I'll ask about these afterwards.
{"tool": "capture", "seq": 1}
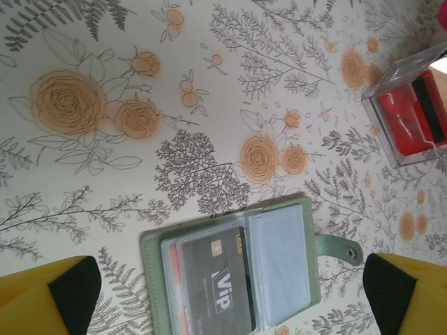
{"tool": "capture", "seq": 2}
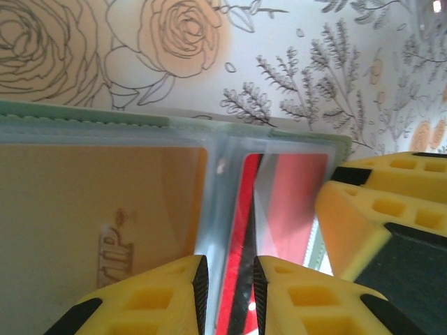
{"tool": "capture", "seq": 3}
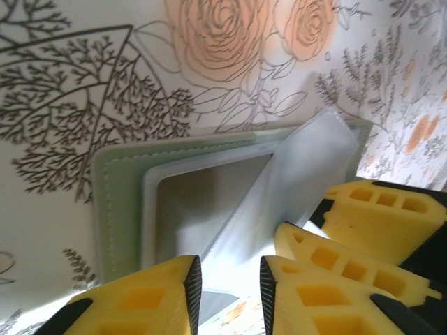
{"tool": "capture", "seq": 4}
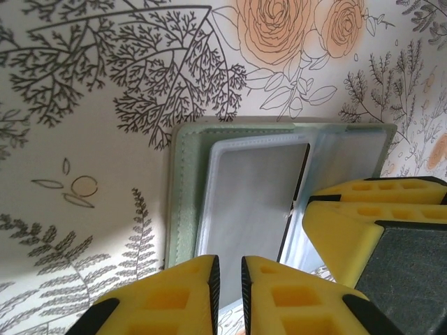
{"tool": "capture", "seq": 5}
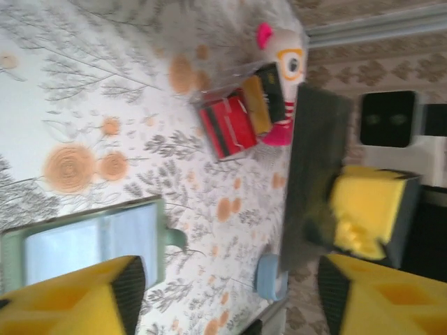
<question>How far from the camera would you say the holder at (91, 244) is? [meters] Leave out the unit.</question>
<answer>0.246</answer>
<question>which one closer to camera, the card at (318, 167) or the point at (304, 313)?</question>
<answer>card at (318, 167)</answer>
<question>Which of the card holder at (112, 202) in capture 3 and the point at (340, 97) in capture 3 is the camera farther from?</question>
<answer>point at (340, 97) in capture 3</answer>
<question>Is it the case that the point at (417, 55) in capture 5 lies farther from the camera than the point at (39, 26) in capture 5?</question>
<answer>yes</answer>
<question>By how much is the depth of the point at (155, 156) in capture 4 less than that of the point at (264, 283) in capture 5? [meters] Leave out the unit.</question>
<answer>0.464</answer>
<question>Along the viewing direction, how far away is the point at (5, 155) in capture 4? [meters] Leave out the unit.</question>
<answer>0.069</answer>
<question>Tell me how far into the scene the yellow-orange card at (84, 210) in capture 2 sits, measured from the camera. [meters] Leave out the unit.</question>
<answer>0.065</answer>
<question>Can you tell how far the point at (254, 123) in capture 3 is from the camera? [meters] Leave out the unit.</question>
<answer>0.106</answer>
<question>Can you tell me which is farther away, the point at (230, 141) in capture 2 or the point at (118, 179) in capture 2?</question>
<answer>point at (230, 141) in capture 2</answer>
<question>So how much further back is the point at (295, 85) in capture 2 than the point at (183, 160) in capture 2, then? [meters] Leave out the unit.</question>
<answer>0.037</answer>
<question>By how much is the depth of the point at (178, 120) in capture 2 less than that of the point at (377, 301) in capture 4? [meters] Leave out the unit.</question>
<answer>0.025</answer>
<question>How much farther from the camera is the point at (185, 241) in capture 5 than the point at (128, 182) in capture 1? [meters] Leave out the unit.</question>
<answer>0.147</answer>
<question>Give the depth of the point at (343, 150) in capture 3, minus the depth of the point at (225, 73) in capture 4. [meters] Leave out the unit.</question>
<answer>0.053</answer>
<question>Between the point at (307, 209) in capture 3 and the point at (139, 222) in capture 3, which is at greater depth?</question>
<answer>point at (307, 209) in capture 3</answer>
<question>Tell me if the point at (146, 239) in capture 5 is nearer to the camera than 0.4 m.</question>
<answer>yes</answer>
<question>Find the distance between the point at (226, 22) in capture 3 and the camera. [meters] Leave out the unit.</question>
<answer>0.080</answer>
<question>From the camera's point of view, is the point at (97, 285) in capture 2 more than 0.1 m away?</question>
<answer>no</answer>
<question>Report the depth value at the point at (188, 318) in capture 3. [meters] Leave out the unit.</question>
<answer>0.073</answer>
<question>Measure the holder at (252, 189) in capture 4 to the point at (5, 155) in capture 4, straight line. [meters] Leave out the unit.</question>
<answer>0.087</answer>
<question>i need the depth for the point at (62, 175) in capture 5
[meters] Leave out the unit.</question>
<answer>0.225</answer>
